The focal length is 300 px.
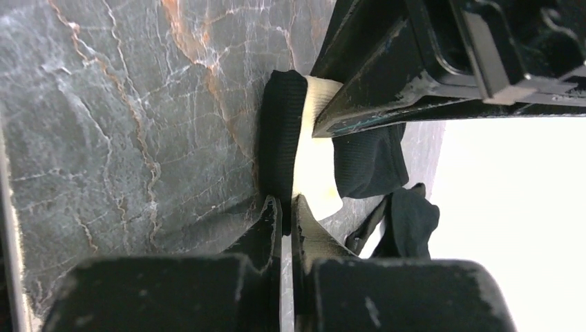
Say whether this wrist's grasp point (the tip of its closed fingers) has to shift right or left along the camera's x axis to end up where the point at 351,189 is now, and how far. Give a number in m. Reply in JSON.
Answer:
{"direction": "right", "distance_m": 0.038}

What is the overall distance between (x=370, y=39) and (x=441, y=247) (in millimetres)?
707

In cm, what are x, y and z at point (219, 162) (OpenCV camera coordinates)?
(-3.1, -0.2, 12.9)

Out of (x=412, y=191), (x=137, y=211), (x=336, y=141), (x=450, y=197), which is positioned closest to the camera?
(x=137, y=211)

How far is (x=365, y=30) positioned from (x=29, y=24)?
0.338 ft

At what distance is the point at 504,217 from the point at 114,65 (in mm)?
744

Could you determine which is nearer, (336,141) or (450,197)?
(336,141)

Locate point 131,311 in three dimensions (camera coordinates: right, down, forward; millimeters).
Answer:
(-17, 15, 31)

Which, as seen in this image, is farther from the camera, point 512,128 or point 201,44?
point 512,128

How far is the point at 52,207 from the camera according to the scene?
0.08 m

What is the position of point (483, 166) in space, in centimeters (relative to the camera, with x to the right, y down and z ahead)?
(40.8, -0.1, 63.1)

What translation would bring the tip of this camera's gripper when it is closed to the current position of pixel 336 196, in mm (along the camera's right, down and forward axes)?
(27, 0, 19)

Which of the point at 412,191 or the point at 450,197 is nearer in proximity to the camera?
the point at 412,191

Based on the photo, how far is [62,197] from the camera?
8.3cm

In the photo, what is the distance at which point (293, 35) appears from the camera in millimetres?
152

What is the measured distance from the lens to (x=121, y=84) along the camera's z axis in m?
0.09

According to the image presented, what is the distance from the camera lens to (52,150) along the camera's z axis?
3.12 inches

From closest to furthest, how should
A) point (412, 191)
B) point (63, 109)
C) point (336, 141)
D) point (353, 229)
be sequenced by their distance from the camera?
point (63, 109) → point (336, 141) → point (353, 229) → point (412, 191)

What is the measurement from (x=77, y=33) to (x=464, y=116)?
13.5cm

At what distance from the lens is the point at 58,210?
0.08 metres

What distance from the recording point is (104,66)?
0.279 feet

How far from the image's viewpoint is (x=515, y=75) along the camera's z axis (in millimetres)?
61

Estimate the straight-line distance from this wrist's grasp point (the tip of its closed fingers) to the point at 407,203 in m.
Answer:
0.25

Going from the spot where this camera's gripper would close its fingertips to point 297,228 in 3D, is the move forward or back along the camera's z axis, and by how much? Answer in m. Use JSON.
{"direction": "back", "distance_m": 0.051}

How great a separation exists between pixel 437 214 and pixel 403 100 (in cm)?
36.9

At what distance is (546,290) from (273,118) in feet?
2.44

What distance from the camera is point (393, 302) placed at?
31mm
